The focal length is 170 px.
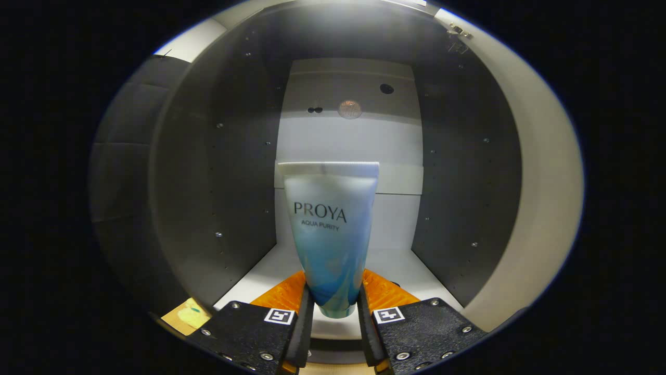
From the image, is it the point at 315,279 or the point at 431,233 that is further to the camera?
the point at 431,233

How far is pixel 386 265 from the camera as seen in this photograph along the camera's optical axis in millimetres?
314

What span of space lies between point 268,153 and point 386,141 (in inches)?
10.12

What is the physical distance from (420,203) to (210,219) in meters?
0.398

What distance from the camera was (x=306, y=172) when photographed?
69 mm

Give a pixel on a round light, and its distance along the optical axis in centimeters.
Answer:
(349, 109), 35.3 centimeters

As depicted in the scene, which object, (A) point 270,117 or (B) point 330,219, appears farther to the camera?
(A) point 270,117

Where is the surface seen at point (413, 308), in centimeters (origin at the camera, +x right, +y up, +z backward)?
(3.9, -6.7, -6.2)

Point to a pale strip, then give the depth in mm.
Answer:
(400,179), 357 mm

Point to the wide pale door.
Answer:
[541,198]

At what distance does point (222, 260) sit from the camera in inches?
7.16

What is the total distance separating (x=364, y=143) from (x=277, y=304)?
0.358 m

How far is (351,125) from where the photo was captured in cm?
35.5

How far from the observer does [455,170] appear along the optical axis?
22.7 cm

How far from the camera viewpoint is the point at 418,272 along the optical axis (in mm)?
274

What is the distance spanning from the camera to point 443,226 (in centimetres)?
25.9

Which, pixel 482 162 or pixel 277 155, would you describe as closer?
pixel 482 162

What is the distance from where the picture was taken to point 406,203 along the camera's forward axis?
14.28 inches

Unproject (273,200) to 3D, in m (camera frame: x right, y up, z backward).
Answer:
(-0.147, -0.015, -0.369)

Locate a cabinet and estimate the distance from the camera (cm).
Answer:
(244, 172), 24.8 cm

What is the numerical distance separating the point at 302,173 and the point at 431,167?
329mm
